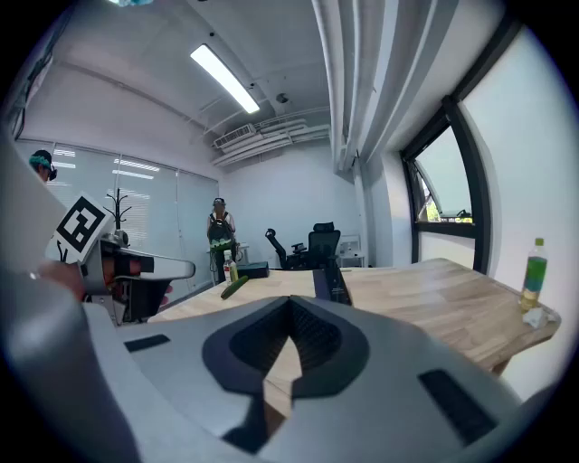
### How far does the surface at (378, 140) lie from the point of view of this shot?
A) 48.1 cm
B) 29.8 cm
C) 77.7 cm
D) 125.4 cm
D

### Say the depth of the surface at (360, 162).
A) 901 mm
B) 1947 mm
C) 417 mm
B

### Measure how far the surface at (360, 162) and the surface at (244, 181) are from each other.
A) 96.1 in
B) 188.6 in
A

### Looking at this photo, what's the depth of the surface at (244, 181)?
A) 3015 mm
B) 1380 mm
A

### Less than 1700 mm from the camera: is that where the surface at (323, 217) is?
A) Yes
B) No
B

